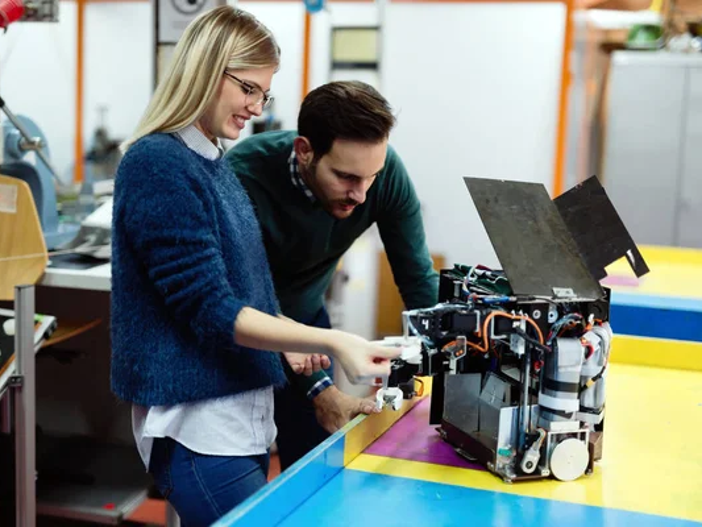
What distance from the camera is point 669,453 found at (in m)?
1.51

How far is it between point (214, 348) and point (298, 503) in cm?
25

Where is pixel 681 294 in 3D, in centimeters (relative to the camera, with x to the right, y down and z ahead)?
(96, 9, 260)

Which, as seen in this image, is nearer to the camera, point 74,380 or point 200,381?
point 200,381

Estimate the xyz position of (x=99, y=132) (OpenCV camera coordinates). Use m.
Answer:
(-1.93, -1.00, 6.84)

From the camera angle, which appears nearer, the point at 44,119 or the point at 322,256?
the point at 322,256

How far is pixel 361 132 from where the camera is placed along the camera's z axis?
4.75 feet

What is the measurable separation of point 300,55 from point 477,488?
550cm

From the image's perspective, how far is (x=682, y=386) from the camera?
1.98 metres

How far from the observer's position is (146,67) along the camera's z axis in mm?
7172

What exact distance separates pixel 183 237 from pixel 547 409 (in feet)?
1.93

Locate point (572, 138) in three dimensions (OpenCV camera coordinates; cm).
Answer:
(145, -82, 587)

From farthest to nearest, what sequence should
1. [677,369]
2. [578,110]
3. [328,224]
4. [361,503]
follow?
[578,110]
[677,369]
[328,224]
[361,503]

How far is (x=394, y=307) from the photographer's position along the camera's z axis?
579 cm

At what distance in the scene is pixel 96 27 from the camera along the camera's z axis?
7160 millimetres

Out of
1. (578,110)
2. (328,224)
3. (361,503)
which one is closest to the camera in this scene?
(361,503)

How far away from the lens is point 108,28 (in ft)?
23.5

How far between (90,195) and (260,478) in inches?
91.4

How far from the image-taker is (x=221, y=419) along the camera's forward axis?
4.36 feet

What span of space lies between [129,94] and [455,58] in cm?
274

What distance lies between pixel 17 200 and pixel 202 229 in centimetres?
153

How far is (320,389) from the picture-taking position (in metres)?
1.67

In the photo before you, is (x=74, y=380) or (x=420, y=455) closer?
(x=420, y=455)
